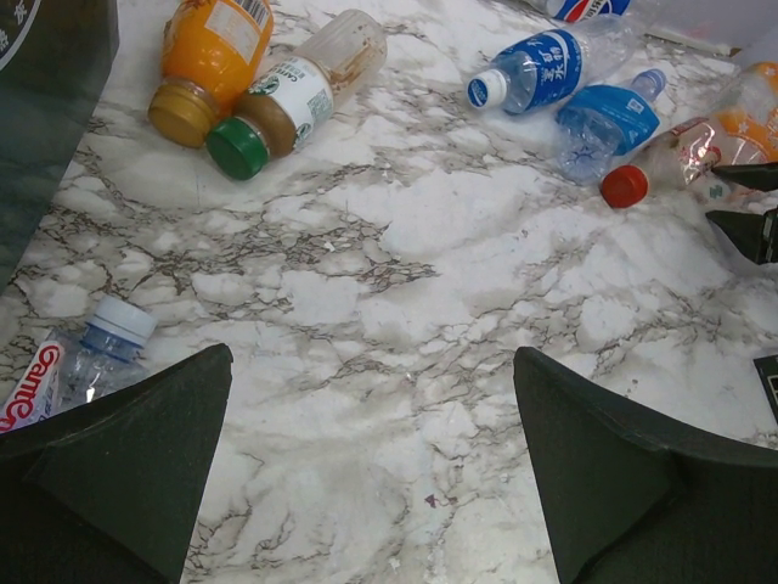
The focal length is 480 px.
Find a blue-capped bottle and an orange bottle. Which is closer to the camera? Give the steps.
Blue-capped bottle: pixel (557, 61), depth ≈ 43.7 cm
Orange bottle: pixel (216, 39), depth ≈ 31.4 cm
Depths: 31.4 < 43.7
Closer to the camera: orange bottle
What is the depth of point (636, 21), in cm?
57.3
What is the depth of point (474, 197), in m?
0.427
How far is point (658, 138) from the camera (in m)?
0.484
